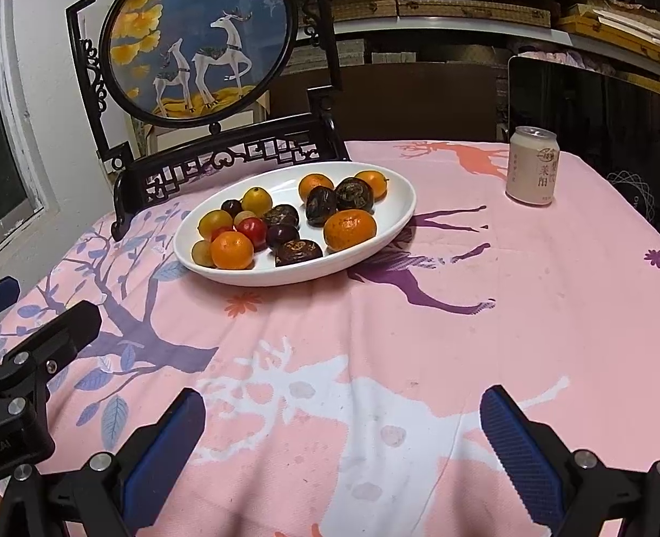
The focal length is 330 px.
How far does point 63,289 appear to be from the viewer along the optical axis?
0.359 meters

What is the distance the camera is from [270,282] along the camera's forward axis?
0.251 metres

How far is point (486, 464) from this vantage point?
0.137 m

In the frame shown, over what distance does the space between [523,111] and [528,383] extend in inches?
39.85

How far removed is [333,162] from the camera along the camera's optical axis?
0.431 m

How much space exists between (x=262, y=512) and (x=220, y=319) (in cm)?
15.8

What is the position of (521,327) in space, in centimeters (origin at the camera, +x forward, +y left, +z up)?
(20.6, -13.6, -3.9)

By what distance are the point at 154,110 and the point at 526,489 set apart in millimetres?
570

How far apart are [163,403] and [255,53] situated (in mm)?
466

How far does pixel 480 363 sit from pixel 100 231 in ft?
1.936

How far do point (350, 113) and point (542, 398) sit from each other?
114.3cm

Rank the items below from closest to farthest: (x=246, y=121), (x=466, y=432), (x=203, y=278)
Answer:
1. (x=466, y=432)
2. (x=203, y=278)
3. (x=246, y=121)

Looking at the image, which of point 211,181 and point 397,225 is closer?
point 397,225

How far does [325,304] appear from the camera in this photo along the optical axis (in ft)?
0.834

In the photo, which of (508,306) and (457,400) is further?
(508,306)

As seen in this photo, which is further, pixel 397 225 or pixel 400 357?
pixel 397 225

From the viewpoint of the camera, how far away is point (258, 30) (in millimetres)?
394

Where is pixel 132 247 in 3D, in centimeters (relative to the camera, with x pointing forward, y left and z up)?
(40.3, 27.2, 3.4)

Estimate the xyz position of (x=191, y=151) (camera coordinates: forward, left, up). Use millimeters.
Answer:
(475, 219, 188)

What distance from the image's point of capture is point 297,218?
0.338 metres

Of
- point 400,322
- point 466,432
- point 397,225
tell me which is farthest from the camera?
point 397,225

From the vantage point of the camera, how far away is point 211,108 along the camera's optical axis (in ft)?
1.461

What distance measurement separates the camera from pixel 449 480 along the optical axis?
13.4cm
